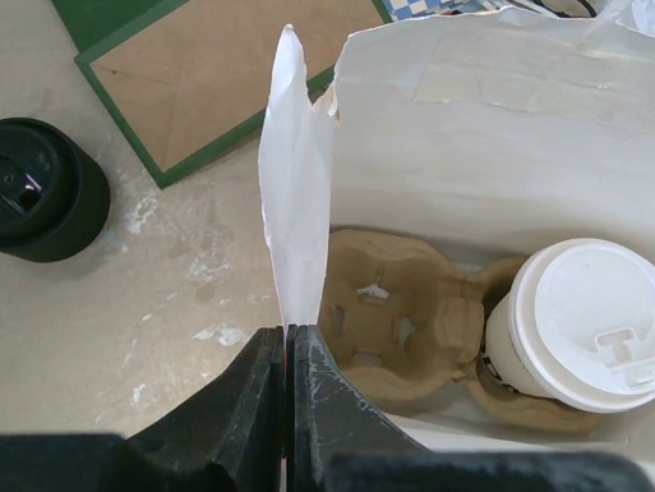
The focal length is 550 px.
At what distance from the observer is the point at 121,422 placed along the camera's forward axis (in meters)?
0.372

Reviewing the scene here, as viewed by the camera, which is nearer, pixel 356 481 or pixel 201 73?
pixel 356 481

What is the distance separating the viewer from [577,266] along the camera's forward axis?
0.281 m

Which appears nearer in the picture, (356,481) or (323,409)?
(356,481)

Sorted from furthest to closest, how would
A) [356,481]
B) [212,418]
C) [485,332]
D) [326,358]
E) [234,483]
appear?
[485,332] → [326,358] → [212,418] → [234,483] → [356,481]

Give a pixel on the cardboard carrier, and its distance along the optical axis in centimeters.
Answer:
(395,316), 39.0 centimeters

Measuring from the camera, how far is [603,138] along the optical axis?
0.211 m

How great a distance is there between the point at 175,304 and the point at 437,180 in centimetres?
21.4

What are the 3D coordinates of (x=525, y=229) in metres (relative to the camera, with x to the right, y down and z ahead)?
(0.116, -0.010, 0.323)

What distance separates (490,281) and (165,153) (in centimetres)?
24.5

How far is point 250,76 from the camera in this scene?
38.9 cm

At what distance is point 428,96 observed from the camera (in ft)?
0.625

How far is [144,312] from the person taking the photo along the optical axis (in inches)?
15.25

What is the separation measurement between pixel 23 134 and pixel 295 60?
26.5 cm

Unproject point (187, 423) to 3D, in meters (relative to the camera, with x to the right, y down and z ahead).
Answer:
(-0.021, 0.026, 0.081)

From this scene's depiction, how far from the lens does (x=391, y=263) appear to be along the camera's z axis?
365 mm

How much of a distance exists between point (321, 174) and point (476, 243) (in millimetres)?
216

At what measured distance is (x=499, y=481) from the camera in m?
0.032
